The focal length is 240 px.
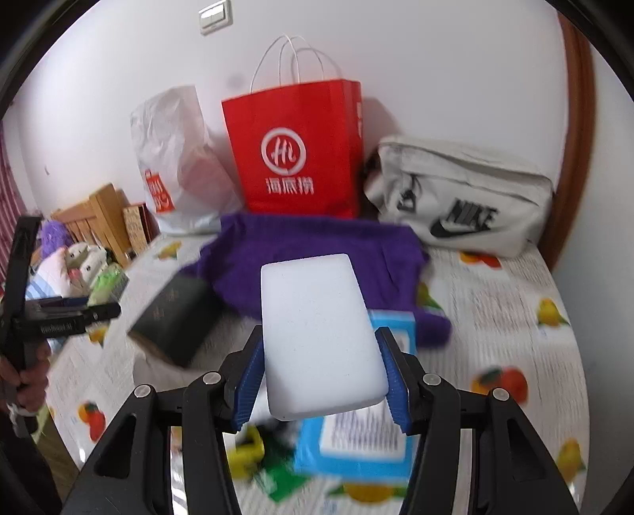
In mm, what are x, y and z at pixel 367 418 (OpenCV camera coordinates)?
(35, 113, 157)

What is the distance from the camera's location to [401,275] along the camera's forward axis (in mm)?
310

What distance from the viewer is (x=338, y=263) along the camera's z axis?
5.24 inches

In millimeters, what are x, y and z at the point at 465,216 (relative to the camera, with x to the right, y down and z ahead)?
(229, -84, 335)

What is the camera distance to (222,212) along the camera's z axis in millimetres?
472

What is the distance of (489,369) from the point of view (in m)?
0.220

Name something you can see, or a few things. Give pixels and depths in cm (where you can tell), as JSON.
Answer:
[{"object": "sheet", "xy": [515, 297], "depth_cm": 29.1}, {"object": "white Nike bag", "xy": [464, 198], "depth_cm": 32.5}, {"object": "dark booklet", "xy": [174, 317], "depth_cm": 24.5}, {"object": "tissue pack", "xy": [107, 281]}, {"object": "white sponge block", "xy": [321, 333], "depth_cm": 10.4}]

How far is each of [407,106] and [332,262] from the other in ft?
1.393

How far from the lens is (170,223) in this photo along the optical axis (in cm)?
47.3

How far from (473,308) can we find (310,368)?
0.962 feet

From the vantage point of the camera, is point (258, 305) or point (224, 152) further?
point (224, 152)

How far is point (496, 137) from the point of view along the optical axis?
1.144 ft

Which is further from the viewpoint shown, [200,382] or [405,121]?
[405,121]

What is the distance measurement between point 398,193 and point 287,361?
35.9 centimetres

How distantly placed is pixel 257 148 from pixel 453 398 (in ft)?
1.461

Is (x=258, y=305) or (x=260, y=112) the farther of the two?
(x=260, y=112)

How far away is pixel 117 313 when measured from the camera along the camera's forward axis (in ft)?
0.645

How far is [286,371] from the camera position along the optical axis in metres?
0.093
